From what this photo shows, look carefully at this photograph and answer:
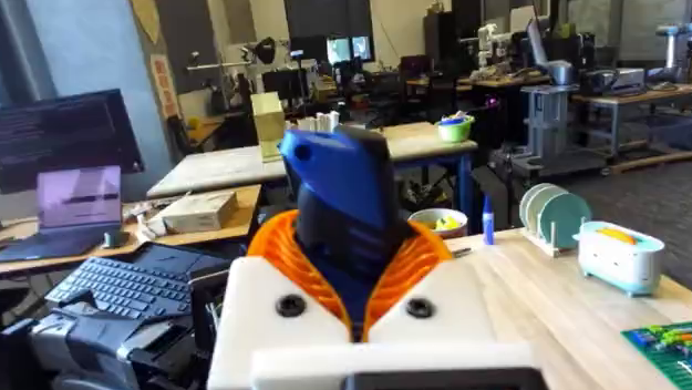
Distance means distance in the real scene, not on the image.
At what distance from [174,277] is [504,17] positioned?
538.9 cm

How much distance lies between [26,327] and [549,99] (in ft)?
11.73

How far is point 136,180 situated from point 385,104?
111.88 inches

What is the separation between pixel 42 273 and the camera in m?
1.31

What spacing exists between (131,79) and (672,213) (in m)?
3.50

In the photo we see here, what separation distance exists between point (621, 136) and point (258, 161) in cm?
326.5

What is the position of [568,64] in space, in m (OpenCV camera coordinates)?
(1.880, -1.101, 3.382)

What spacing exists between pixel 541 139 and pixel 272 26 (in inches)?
145.92

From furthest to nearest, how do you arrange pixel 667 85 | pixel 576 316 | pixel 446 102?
pixel 446 102, pixel 667 85, pixel 576 316

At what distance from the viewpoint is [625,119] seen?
355.9 centimetres

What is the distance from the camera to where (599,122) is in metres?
3.52

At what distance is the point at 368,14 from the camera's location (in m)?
5.46

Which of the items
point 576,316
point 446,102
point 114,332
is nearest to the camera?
point 114,332

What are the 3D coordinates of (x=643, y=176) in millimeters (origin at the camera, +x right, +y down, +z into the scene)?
(2281, -140, 3068)

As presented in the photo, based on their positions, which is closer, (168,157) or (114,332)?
(114,332)

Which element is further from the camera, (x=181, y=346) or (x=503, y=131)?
(x=503, y=131)

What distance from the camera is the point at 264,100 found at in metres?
2.40

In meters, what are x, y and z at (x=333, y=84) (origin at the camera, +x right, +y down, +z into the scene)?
(-0.148, -1.352, 4.941)

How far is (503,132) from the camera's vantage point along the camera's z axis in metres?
3.96

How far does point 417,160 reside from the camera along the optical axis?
1742 millimetres

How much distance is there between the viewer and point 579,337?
58.3cm

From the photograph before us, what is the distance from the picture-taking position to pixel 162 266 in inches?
35.61

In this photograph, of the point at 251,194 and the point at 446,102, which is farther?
the point at 446,102
